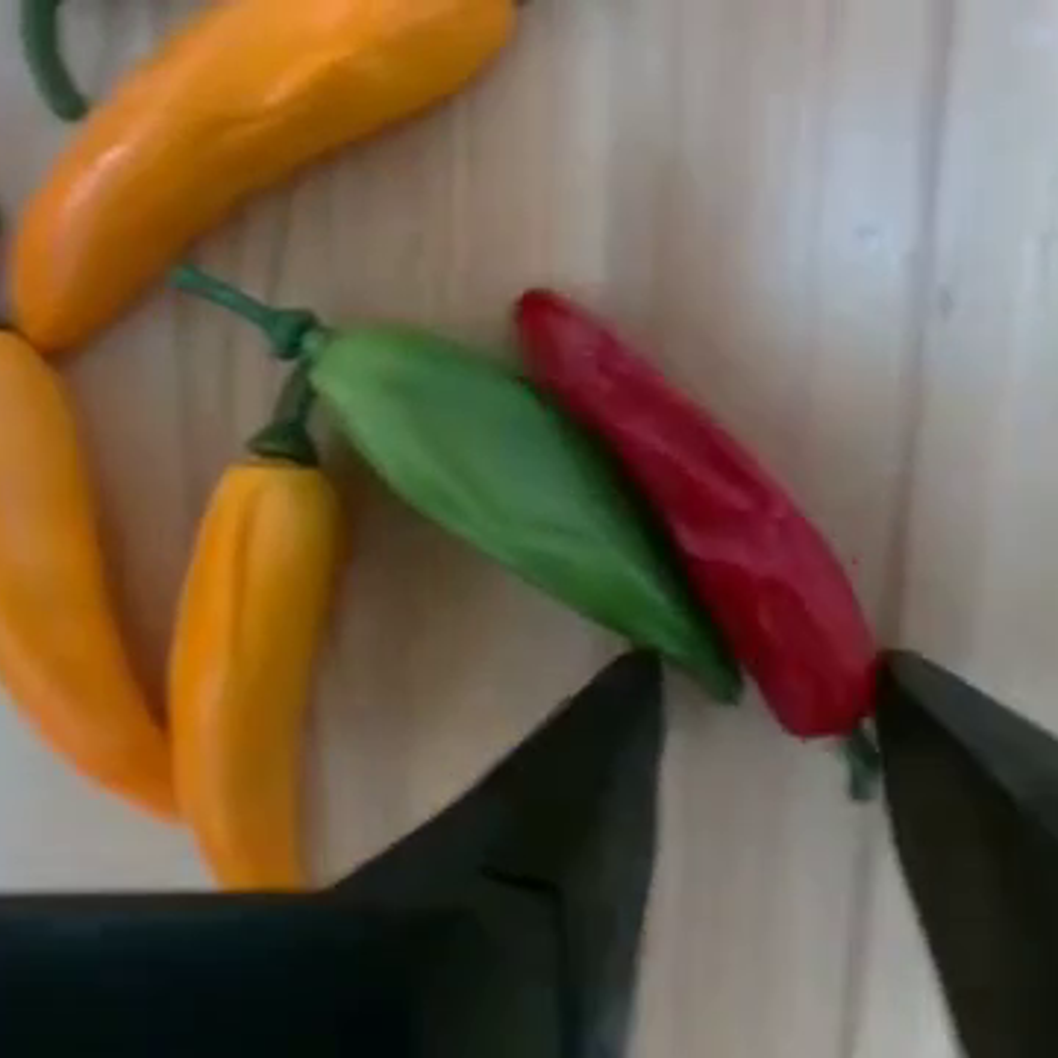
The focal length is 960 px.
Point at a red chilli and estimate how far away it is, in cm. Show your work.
Position in the image: (709, 530)
Edges: (567, 300), (865, 719)
Apparent size = √((865 - 567)² + (719 - 300)²) = 514 px
True size ≈ 4.9 cm
Depth = focal length × true size / apparent size = 960 × 4.9 / 514 = 9.2 cm
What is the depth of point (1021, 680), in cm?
10.3
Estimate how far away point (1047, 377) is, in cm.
9.5
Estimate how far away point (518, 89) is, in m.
0.08
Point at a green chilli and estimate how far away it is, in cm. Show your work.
Position in the image: (506, 483)
Edges: (428, 516), (536, 392)
Apparent size = √((536 - 428)² + (516 - 392)²) = 164 px
True size ≈ 1.5 cm
Depth = focal length × true size / apparent size = 960 × 1.5 / 164 = 8.8 cm
